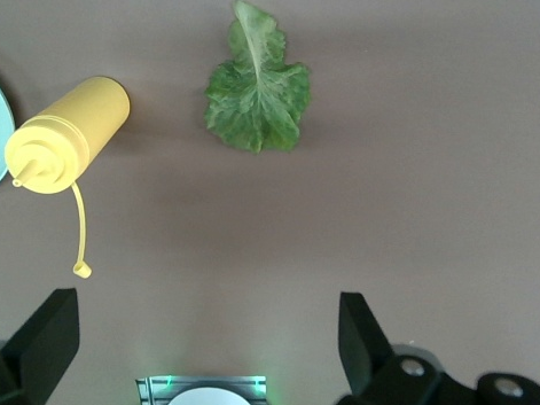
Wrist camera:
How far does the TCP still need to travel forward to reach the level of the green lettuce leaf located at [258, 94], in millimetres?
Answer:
For the fingertips to be even with the green lettuce leaf located at [258, 94], the arm must advance 334 millimetres.
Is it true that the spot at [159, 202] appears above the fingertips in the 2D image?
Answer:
Yes.
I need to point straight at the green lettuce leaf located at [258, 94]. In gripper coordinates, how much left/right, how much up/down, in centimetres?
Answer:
Aligning the claw with the green lettuce leaf located at [258, 94] in gripper coordinates takes 3.2 centimetres to the right and 7.1 centimetres up.
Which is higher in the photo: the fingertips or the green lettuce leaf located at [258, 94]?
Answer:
In the photo, the green lettuce leaf located at [258, 94] appears higher than the fingertips.
